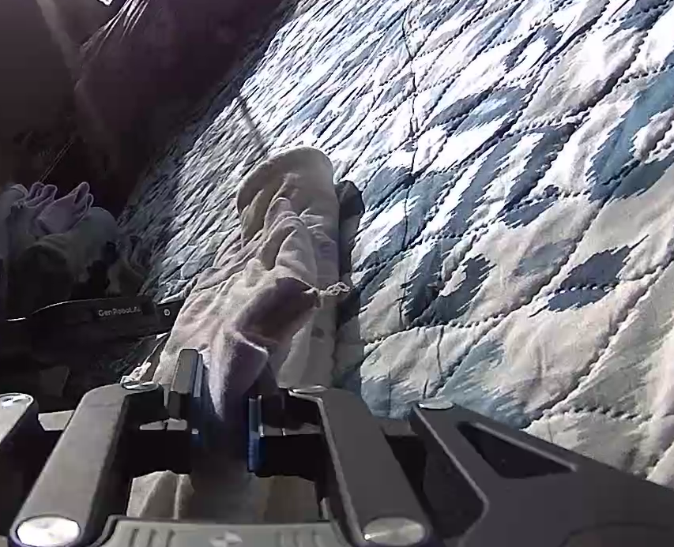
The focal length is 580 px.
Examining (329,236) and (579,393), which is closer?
(579,393)

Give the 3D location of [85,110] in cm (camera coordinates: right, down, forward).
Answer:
(-61.9, -40.6, 133.4)

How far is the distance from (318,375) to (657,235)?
0.14 m

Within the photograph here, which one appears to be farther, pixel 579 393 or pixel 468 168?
pixel 468 168

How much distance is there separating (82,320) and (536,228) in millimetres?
256

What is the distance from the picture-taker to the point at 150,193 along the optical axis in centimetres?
99.9

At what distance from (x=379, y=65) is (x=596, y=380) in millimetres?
338

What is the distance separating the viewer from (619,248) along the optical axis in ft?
0.55

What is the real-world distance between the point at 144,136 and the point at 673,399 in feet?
4.54

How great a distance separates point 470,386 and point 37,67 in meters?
2.21

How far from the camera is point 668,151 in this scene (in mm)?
171

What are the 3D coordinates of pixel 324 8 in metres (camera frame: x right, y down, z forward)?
(-0.007, -0.369, 0.769)

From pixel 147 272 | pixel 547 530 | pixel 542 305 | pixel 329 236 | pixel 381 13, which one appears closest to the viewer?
pixel 547 530

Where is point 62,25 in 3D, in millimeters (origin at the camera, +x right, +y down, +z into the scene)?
(-950, -880, 1785)

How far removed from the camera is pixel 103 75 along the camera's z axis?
1274mm

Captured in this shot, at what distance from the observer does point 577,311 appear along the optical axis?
0.554 ft

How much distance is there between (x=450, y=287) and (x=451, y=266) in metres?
0.01

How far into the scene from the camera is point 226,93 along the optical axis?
3.381 feet

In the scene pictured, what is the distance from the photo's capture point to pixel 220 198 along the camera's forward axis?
1.806 feet

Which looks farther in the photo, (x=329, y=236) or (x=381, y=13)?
(x=381, y=13)

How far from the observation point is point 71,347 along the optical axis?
326 millimetres

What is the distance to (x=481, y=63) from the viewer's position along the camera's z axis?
309 mm

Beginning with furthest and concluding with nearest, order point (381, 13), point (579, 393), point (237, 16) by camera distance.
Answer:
point (237, 16)
point (381, 13)
point (579, 393)
